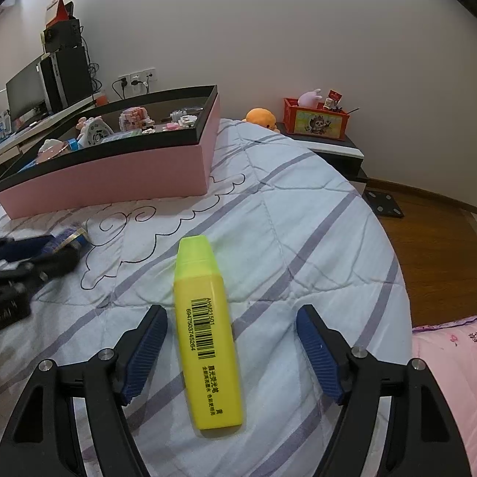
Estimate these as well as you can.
* **width of the yellow highlighter at 207,330 in scene (meters):** 0.024
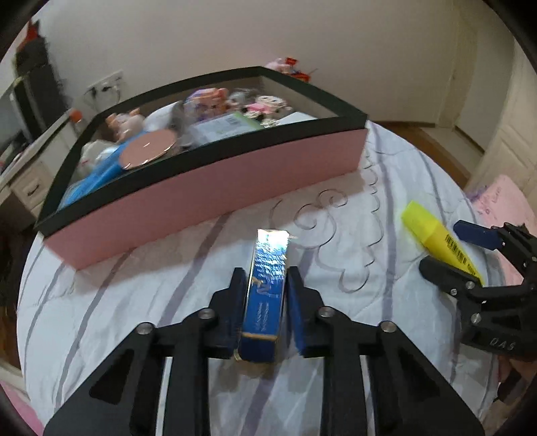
* **width of the blue box at 267,285 in scene (meters):** 0.018
